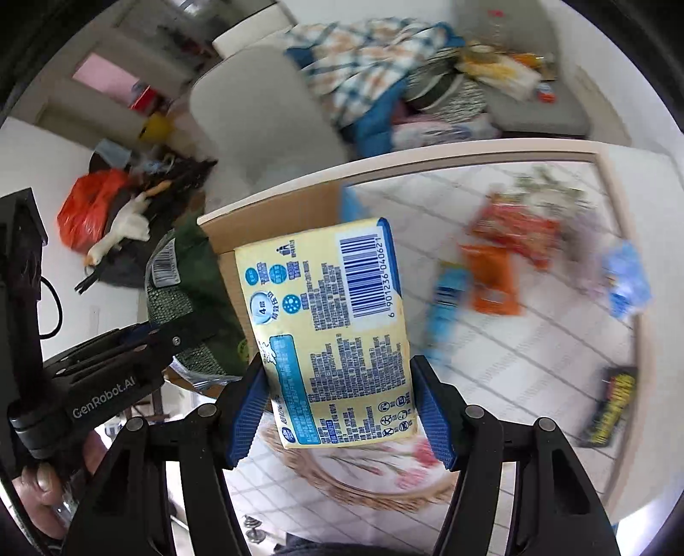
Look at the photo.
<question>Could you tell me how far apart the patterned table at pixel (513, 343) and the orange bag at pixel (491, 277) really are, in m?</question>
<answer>0.091 meters</answer>
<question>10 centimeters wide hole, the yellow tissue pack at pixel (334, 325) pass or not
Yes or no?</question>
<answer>Yes</answer>
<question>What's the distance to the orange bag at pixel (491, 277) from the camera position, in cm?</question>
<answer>26.0 centimeters</answer>
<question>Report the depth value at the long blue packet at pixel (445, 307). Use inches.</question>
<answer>11.6 inches</answer>
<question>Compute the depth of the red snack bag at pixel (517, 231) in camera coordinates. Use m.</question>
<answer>0.259 meters</answer>
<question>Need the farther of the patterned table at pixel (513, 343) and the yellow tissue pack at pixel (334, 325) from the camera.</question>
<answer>The patterned table</answer>
